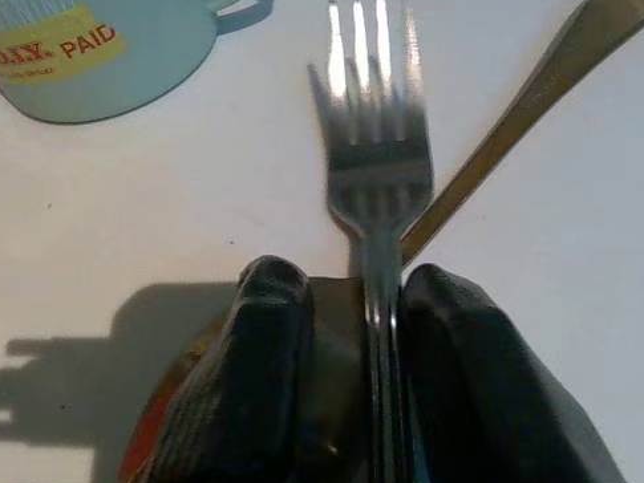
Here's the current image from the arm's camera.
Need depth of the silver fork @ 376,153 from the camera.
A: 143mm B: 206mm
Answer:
A
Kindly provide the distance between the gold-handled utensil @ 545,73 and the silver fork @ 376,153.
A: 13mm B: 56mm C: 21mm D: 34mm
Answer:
B
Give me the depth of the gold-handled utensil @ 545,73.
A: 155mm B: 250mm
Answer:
A
